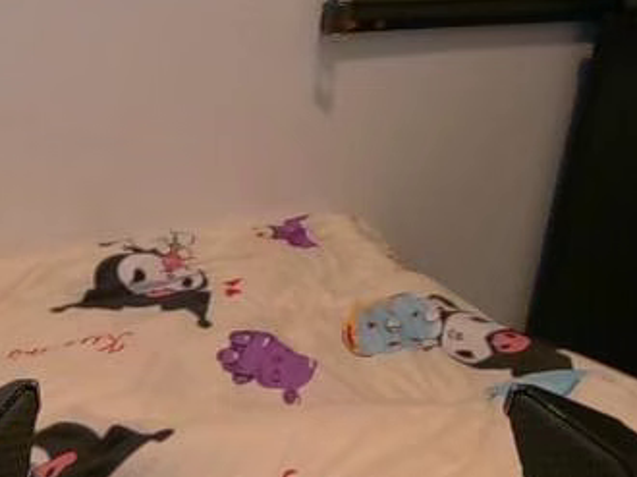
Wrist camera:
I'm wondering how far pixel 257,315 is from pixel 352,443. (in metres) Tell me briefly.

distance from pixel 352,443 to pixel 257,315 is roughly 0.34 m

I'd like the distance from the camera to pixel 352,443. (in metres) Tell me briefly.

Pixel 352,443 has a depth from the camera of 0.62 m.

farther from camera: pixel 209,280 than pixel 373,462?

yes

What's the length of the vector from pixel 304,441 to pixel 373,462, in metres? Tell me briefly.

The 3D distance between pixel 304,441 and pixel 373,462 comes to 0.06 m.

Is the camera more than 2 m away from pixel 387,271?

no

